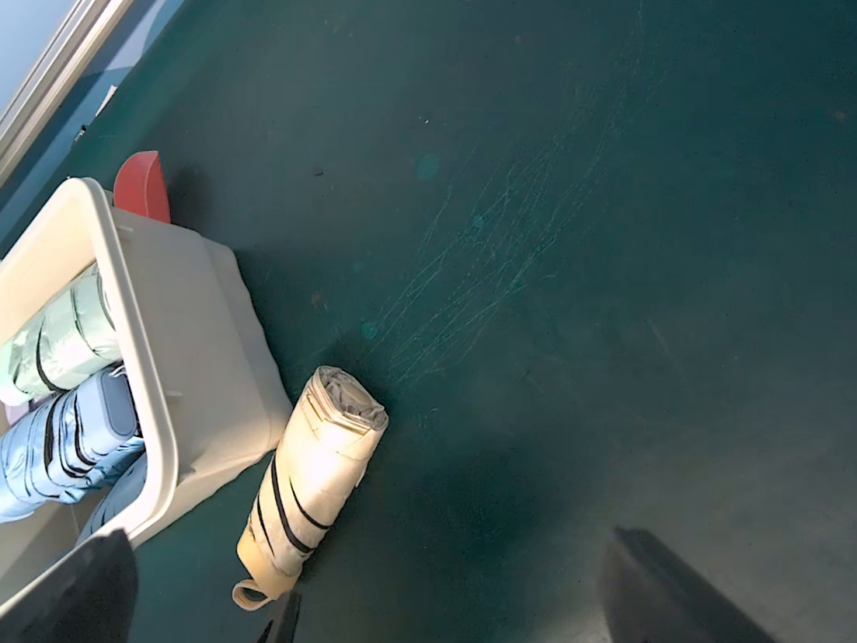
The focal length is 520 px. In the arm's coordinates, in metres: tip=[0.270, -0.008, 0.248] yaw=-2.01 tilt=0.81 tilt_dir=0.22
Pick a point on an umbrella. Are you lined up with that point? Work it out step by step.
Umbrella: at (315, 473)
Where the gripper would land, going straight down: (591, 437)
Gap right in the image ≈ -0.169 m
Gap up in the image ≈ -0.031 m
Image right, in the arm's axes = (cos(yaw), sin(yaw)) = (cos(-2.01), sin(-2.01)) = (-0.425, -0.905)
Image up, in the arm's axes = (-sin(yaw), cos(yaw)) = (0.905, -0.425)
Move = gap right × image right + gap up × image up = -0.169 × (-0.425, -0.905) + (-0.031) × (0.905, -0.425) = (0.044, 0.166) m
Target = tip + move = (0.270, -0.008) + (0.044, 0.166) = (0.314, 0.158) m
Distance to move = √(0.044² + 0.166²) = 0.172 m
Lined up (within 0.02 m)? 0.172 ≥ 0.02, so no
